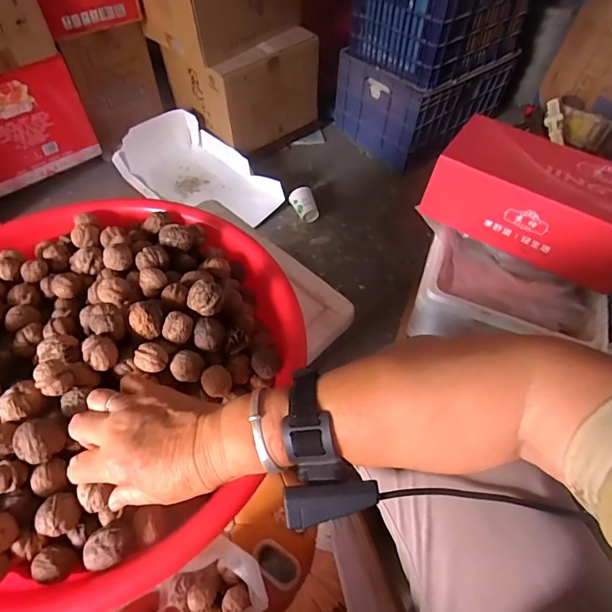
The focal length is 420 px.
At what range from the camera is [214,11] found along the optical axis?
1.071 metres

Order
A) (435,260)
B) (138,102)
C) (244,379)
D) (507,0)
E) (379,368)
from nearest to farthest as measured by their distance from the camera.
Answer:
(379,368) < (244,379) < (435,260) < (507,0) < (138,102)

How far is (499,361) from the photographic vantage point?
0.269 meters

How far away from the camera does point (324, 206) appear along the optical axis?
1251 millimetres

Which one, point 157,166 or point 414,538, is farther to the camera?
point 157,166

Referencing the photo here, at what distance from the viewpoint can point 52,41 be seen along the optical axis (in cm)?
106.4

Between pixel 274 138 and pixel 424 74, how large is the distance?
0.496 metres

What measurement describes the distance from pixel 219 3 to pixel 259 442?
1.188m

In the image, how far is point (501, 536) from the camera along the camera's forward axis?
12.46 inches

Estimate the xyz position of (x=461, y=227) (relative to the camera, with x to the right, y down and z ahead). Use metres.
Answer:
(0.227, -0.114, 0.612)

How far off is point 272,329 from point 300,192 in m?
0.781

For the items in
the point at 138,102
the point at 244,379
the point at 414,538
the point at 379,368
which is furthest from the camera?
the point at 138,102

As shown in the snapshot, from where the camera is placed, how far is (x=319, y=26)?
60.31 inches

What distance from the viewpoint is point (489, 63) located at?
3.983 feet

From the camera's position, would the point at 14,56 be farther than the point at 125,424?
Yes

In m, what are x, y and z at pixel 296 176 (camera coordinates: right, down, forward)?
(-0.031, -0.408, 1.325)

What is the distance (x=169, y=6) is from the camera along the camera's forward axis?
3.598 feet

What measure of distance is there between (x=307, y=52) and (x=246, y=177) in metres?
0.411

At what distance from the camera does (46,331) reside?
1.460ft

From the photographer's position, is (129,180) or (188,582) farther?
(129,180)

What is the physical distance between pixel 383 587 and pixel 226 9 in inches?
50.96

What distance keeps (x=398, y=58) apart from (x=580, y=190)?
2.673ft

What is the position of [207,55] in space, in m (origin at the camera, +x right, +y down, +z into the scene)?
(-0.261, -0.663, 1.109)
